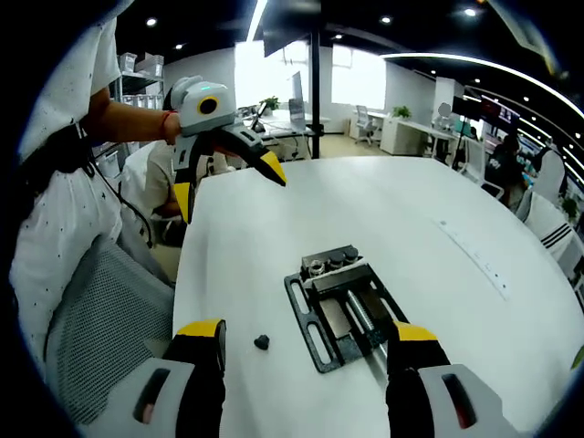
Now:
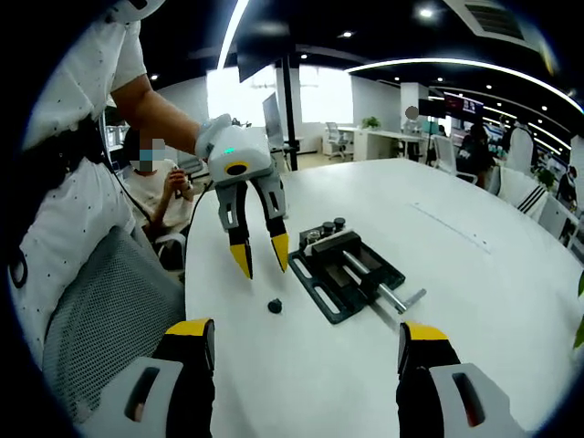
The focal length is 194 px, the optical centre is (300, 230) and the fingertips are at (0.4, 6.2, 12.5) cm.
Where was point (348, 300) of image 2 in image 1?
[341, 353]
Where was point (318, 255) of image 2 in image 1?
[319, 293]
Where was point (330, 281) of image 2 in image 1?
[327, 326]
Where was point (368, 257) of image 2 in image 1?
[375, 300]
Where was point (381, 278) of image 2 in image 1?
[382, 341]
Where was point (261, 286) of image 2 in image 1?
[250, 316]
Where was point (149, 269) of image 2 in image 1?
[136, 279]
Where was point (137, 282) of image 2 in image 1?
[124, 294]
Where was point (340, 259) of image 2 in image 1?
[344, 298]
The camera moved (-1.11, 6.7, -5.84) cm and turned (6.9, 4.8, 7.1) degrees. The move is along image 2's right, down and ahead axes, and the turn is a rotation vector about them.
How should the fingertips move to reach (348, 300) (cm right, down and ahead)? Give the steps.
In image 1: (341, 353)
Lens distortion: too large to triangulate
Estimated depth: about 22.9 cm
Right of the camera: about 6.0 cm
Down from the camera: about 8.8 cm
Offset = (right, down, depth) - fingertips = (6.0, 8.8, 22.9) - (0.4, 6.2, 12.5) = (5.6, 2.6, 10.4) cm
Would the fingertips close on that exact spot? no
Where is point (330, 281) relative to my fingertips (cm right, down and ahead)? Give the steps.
In image 1: (327, 326)
Lens distortion: too large to triangulate
Estimated depth: about 26.0 cm
Right of the camera: about 4.2 cm
Down from the camera: about 7.0 cm
Offset = (right, down, depth) - fingertips = (4.2, 7.0, 26.0) - (0.4, 6.2, 12.5) = (3.8, 0.8, 13.5) cm
Would the fingertips close on that exact spot? no
